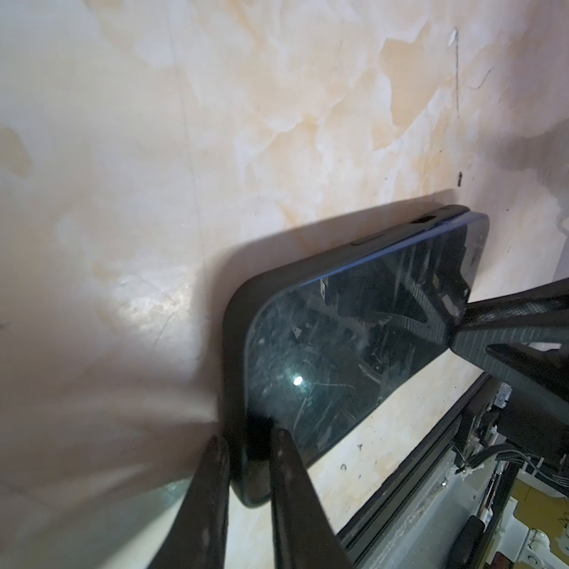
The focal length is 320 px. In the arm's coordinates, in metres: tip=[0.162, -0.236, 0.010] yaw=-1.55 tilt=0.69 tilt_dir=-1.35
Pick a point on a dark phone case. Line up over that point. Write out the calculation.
Dark phone case: pixel (249, 423)
Where the gripper would land: (243, 455)
Error right in the image ≈ -0.002 m
Error up in the image ≈ 0.015 m
Image right, in the arm's axes = (cos(yaw), sin(yaw)) = (cos(-1.55), sin(-1.55)) = (0.021, -1.000)
Image up, in the arm's axes = (-sin(yaw), cos(yaw)) = (1.000, 0.021)
Move = error right × image right + error up × image up = -0.002 × (0.021, -1.000) + 0.015 × (1.000, 0.021) = (0.015, 0.002) m
Goal = tip + move = (0.162, -0.236) + (0.015, 0.002) = (0.177, -0.234) m
Length of the move = √(0.015² + 0.002²) = 0.015 m
Lined up before the move (within 0.02 m)? 0.015 < 0.02, so yes
